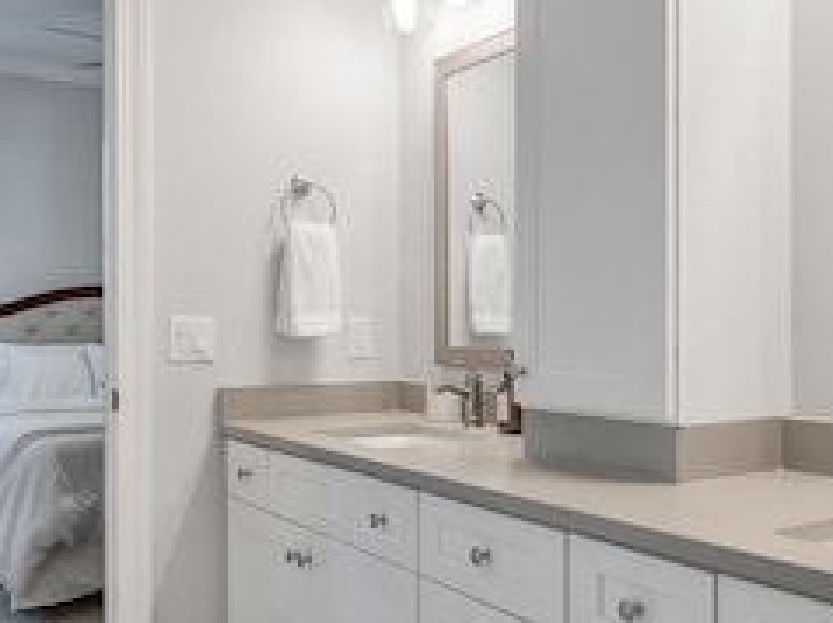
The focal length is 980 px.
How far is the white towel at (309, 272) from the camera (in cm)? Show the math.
Opposite edges: (308, 220), (307, 340)
Physical size ≈ 34.5 cm
Apparent size = sqrt((308 - 307)^2 + (340 - 220)^2) = 120 px
Distance from the camera = focal length * physical size / apparent size = 980 * 34.5 / 120 = 281.8 cm
